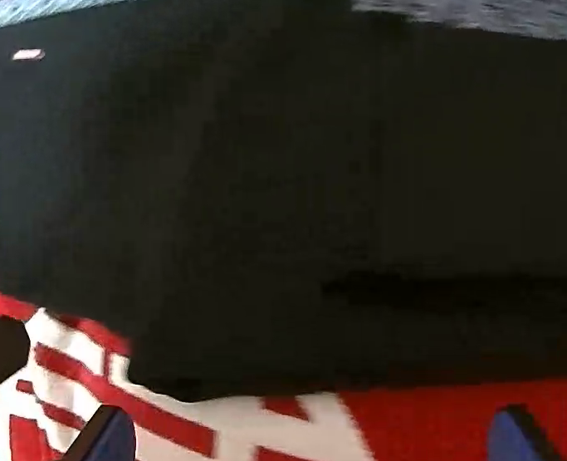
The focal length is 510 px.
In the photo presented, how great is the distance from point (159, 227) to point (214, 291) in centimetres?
4.1

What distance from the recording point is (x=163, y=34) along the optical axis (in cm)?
23.0

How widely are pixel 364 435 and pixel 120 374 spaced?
0.12m

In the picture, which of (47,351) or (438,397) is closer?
(438,397)

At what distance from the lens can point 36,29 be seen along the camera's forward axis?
0.868 ft

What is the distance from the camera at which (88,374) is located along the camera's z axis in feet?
0.83

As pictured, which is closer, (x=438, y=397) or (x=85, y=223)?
(x=438, y=397)

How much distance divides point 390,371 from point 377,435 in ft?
0.09

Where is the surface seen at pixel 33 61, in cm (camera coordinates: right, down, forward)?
(-14.8, -10.2, 26.7)

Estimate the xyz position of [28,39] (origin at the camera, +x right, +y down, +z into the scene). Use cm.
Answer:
(-15.4, -11.7, 26.7)

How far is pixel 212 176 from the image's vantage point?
21.6 cm

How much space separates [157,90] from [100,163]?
46mm

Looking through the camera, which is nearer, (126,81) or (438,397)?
(438,397)

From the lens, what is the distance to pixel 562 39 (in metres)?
0.15

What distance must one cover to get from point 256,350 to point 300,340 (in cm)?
1.8

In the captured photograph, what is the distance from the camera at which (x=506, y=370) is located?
0.511ft

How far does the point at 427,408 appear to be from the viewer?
0.17 meters

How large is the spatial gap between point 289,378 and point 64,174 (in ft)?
0.52

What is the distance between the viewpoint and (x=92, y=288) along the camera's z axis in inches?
9.10

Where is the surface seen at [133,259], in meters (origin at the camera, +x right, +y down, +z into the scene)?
(-0.068, 0.012, 0.226)

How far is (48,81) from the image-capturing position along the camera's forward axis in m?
0.26
